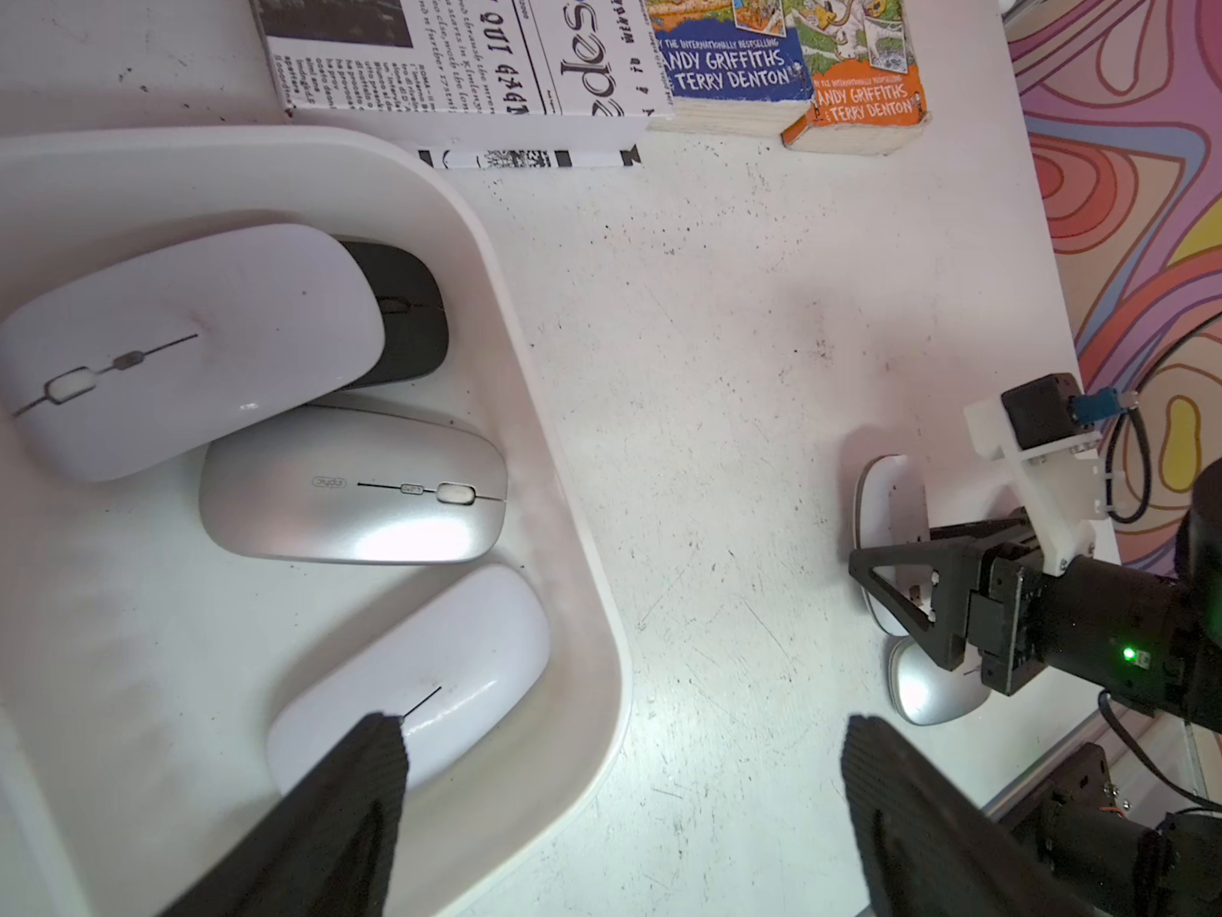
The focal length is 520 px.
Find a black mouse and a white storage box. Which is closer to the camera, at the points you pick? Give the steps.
Black mouse: at (415, 325), depth: about 22.5 cm
White storage box: at (133, 646), depth: about 18.4 cm
Comparison: 18.4 < 22.5
Closer: white storage box
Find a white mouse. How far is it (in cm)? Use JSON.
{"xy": [215, 332], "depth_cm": 17.5}
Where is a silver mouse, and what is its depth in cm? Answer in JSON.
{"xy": [333, 483], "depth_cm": 20.0}
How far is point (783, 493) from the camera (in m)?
0.337
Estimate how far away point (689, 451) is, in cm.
30.7
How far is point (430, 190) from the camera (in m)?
0.193
